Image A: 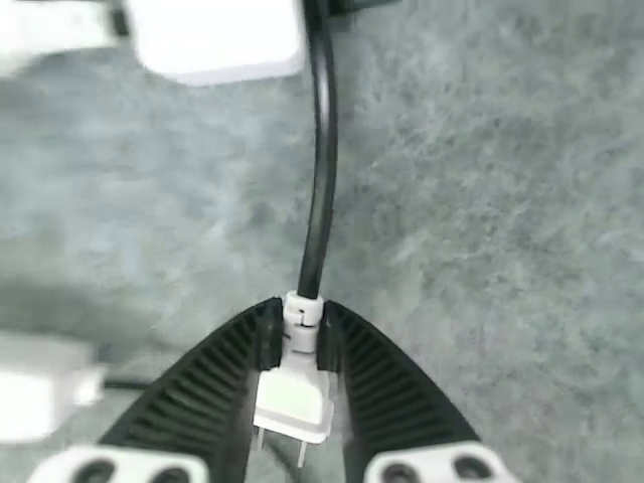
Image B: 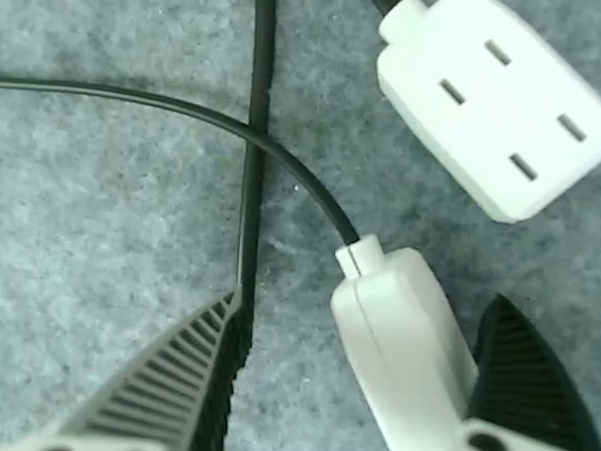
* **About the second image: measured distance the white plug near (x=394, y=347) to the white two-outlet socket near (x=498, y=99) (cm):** 5.7
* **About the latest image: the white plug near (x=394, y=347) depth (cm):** 10.1
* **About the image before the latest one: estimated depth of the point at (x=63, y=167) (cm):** 11.9
